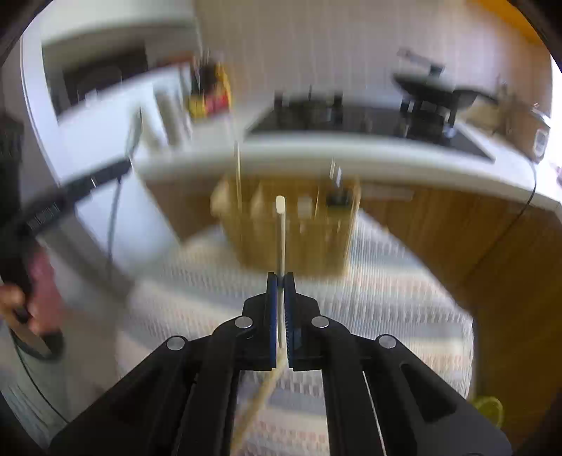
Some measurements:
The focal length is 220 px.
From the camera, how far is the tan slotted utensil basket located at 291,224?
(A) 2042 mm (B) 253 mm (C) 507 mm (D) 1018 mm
(B)
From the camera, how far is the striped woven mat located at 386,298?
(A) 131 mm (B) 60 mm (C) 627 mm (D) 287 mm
(D)
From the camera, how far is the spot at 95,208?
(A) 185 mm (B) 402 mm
(B)
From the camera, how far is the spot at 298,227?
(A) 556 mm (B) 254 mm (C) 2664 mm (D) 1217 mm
(B)
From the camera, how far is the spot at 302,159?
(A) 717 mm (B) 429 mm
(B)
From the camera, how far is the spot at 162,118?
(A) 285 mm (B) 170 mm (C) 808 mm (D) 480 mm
(D)
